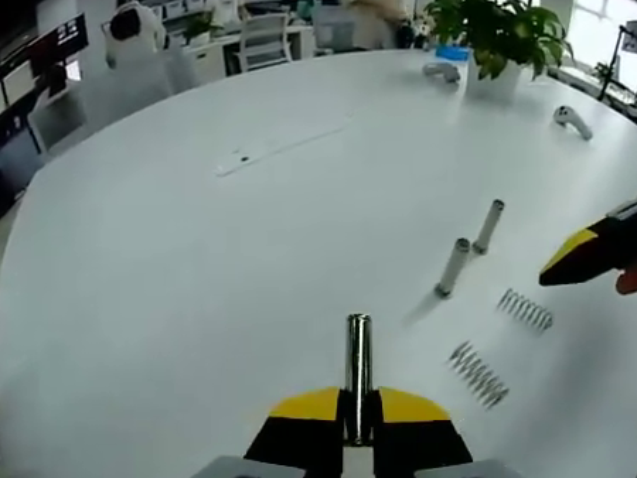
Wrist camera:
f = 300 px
Of the spot at (566, 70) and the short silver metal pin @ (357, 352), is the latter farther from the camera? Yes or no?
No.

Guess how far the spot at (286, 292) is from the lens. Answer in a sentence.
In this image, the depth of the spot at (286, 292) is roughly 245 mm.

Range to the spot at (190, 406)? Answer in a sentence.
From where the picture was taken, the spot at (190, 406) is about 177 mm away.

Tell me how far into the scene the spot at (217, 28) sits, measured from the camera. Tell me briefly.
The spot at (217, 28) sits 2552 mm from the camera.

How far are the spot at (566, 70) and the short silver metal pin @ (357, 352) from each other? Answer in a sentence.
The distance separating the spot at (566, 70) and the short silver metal pin @ (357, 352) is roughly 3866 mm.

The spot at (190, 406) and the spot at (196, 200): distance? Answer in a sentence.
A string stretched from the spot at (190, 406) to the spot at (196, 200) would measure 249 mm.

I'd like the distance from the camera to the spot at (208, 146). Tell me briefly.
The spot at (208, 146) sits 464 mm from the camera.

Depth estimate for the spot at (423, 152), please. Tell me briefly.
The depth of the spot at (423, 152) is 404 mm.

